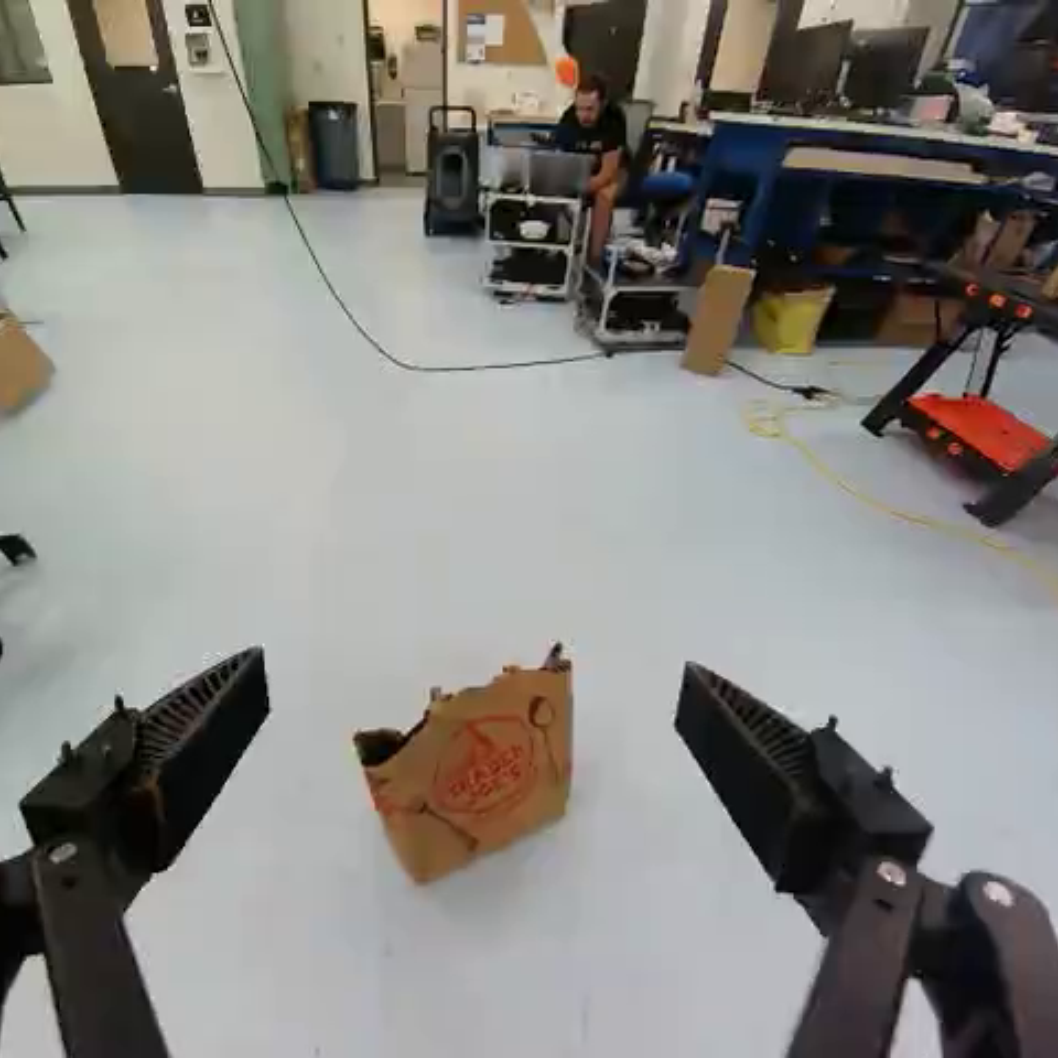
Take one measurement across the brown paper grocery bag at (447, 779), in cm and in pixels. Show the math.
Physical span ~ 33.6 cm
Endpoints: (378, 810), (572, 726)
Span in the image = sqrt((572 - 378)**2 + (810 - 726)**2) = 211 px
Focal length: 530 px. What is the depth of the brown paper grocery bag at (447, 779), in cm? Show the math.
Distance from the camera = focal length * physical span / span in the image = 530 * 33.6 / 211 = 84.4 cm
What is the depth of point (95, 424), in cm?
201.4
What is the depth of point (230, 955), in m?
0.789
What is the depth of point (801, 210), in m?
2.542
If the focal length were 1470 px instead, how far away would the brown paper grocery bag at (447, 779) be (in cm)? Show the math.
Distance from the camera = focal length * physical span / span in the image = 1470 * 33.6 / 211 = 234.1 cm
